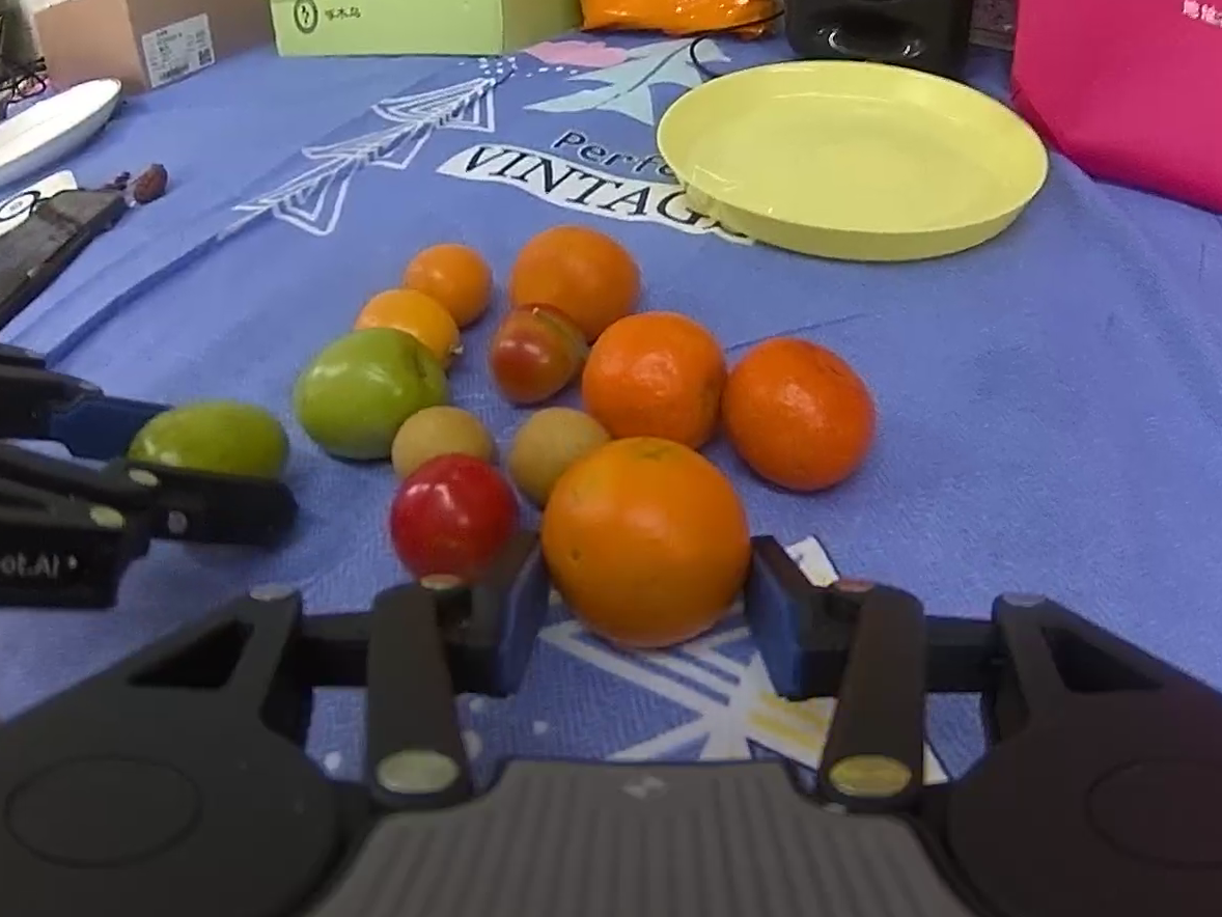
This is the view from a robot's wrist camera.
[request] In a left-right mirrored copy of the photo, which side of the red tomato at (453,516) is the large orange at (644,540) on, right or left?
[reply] left
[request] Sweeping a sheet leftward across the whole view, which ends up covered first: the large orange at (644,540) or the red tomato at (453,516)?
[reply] the large orange
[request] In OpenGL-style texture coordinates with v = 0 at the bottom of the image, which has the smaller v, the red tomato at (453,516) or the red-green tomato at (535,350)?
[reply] the red tomato
